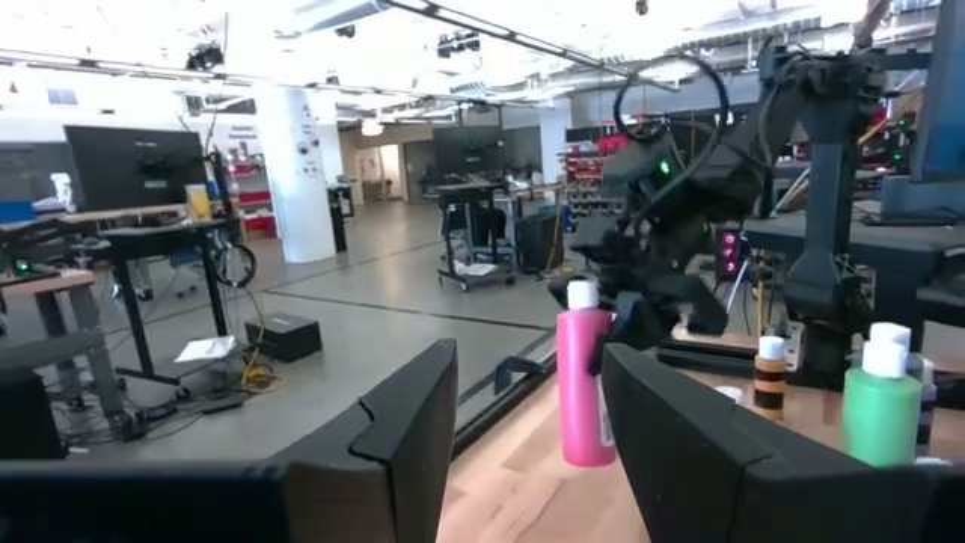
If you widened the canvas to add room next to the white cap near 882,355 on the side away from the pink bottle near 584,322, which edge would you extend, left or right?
Right

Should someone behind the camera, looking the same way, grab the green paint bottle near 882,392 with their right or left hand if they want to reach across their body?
Left

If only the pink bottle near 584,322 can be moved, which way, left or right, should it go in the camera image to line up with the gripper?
Left

